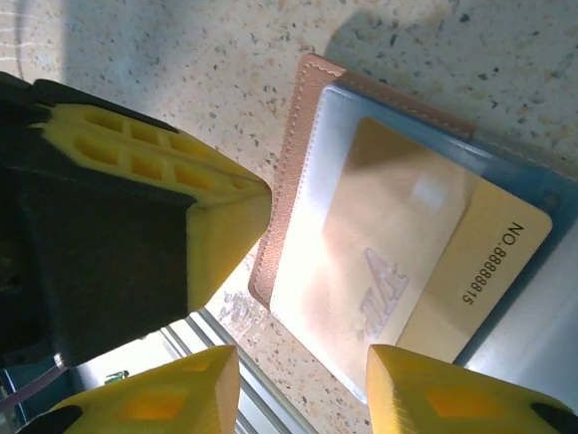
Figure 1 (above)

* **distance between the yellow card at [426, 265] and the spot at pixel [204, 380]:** 63mm
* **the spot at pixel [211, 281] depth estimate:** 105mm
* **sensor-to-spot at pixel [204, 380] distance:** 72mm
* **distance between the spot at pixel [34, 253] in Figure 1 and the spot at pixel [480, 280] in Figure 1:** 100mm
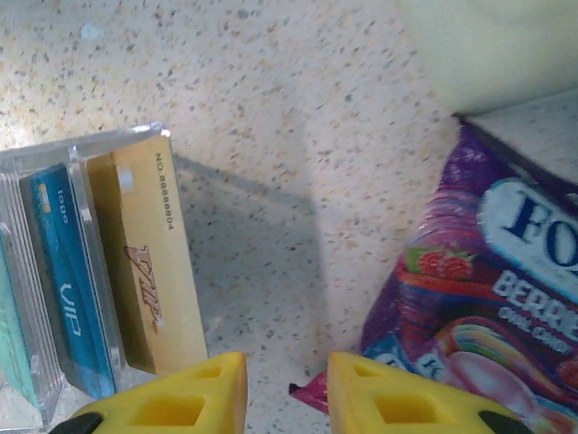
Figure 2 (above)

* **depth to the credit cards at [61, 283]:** 148mm
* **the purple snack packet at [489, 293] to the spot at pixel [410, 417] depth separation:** 94mm
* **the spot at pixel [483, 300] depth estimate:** 165mm
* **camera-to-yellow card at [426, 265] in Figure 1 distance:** 104mm
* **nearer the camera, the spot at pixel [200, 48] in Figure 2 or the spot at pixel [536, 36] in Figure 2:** The spot at pixel [536, 36] in Figure 2
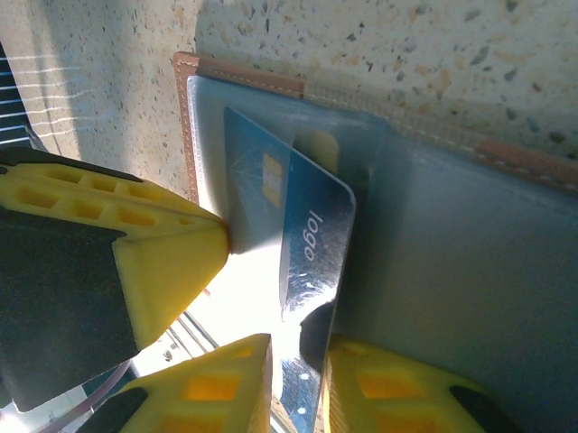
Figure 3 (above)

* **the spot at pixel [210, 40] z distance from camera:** 106mm
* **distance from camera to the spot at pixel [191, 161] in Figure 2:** 186mm
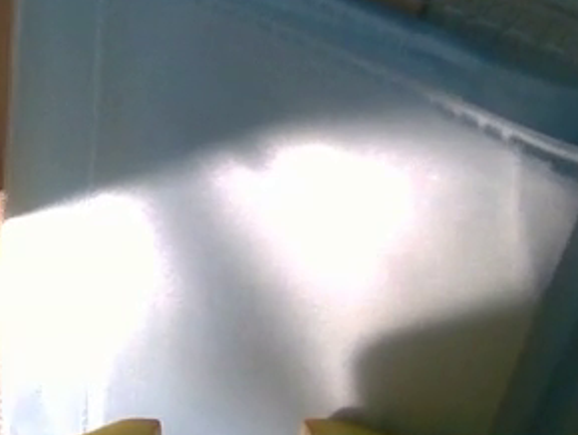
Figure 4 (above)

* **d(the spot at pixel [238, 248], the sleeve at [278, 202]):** 9mm
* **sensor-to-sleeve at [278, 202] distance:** 84mm
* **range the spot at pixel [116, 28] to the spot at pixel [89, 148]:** 17mm
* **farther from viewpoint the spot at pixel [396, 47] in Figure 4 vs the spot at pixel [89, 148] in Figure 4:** The spot at pixel [89, 148] in Figure 4
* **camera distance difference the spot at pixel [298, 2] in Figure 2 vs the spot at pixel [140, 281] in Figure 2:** 44mm
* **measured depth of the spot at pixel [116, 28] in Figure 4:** 86mm
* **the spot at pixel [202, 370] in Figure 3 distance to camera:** 71mm
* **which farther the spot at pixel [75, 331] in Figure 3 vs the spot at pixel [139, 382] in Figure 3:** The spot at pixel [75, 331] in Figure 3
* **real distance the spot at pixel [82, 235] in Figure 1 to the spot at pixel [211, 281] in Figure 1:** 35mm
